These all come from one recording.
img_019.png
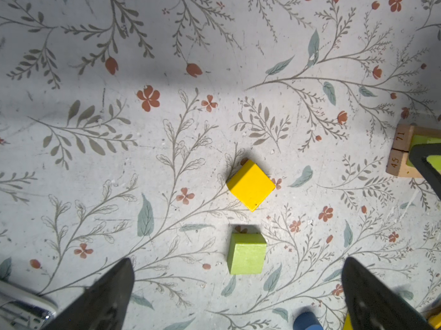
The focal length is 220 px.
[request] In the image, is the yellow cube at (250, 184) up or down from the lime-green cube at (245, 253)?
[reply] Up.
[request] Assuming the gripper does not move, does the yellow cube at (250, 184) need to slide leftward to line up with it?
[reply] Yes.
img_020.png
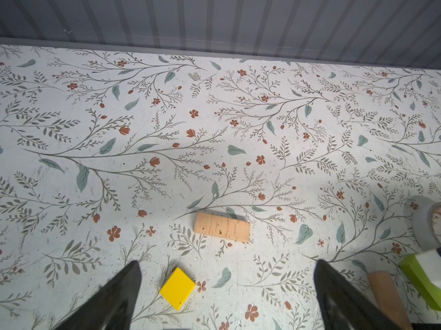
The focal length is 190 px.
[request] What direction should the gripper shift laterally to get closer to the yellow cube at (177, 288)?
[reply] Left.
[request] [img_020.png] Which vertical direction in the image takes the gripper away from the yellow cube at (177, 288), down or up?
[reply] Up.
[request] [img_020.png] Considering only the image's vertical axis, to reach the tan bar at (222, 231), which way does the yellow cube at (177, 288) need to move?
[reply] Up.
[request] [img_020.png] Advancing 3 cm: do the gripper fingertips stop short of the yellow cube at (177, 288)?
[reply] Yes.
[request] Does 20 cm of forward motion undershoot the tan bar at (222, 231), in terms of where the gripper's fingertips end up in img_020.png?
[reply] No.
